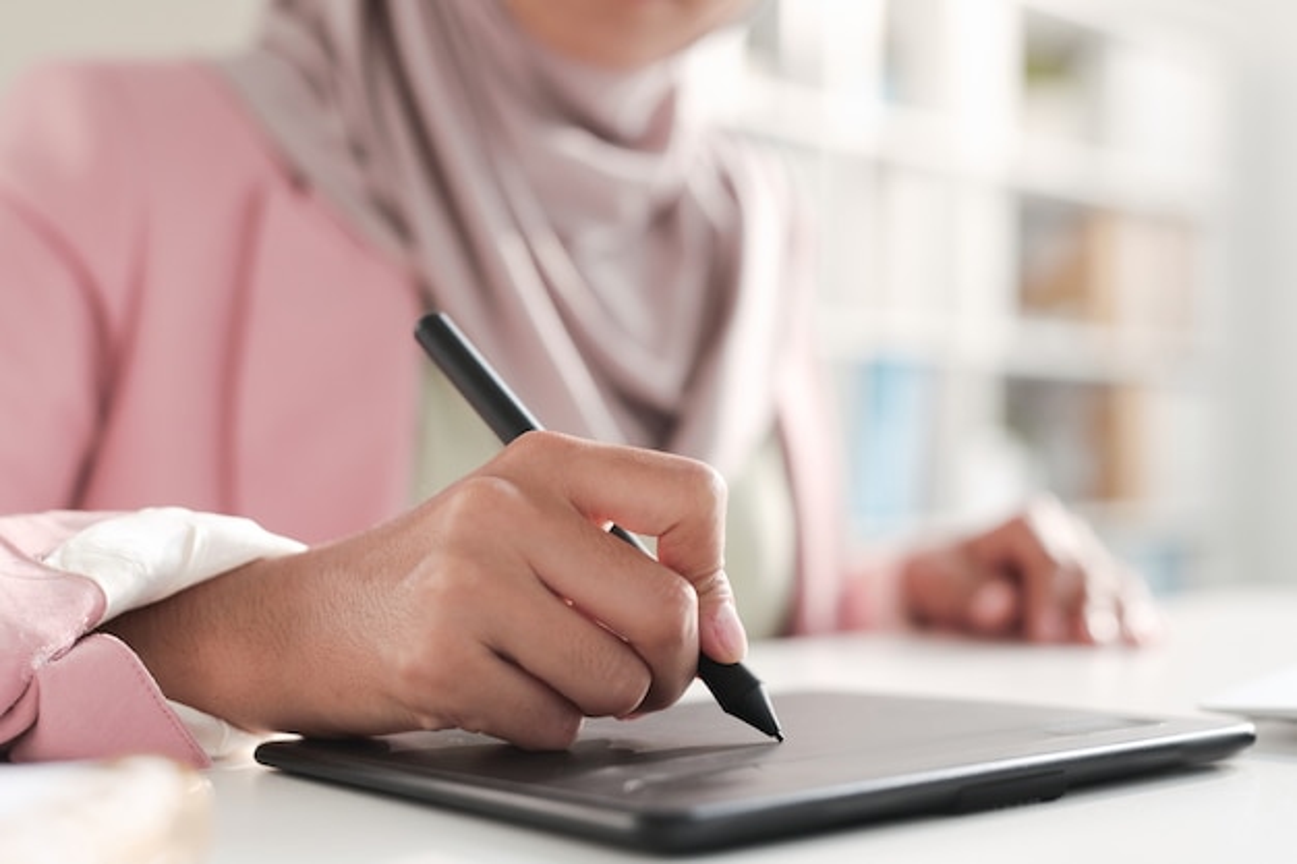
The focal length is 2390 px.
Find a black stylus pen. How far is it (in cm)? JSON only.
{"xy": [523, 421], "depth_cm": 66.5}
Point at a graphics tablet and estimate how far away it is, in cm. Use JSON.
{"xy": [763, 775], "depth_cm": 57.1}
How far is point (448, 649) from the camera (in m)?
0.611
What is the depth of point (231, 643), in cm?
66.0
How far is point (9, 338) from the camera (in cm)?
92.5
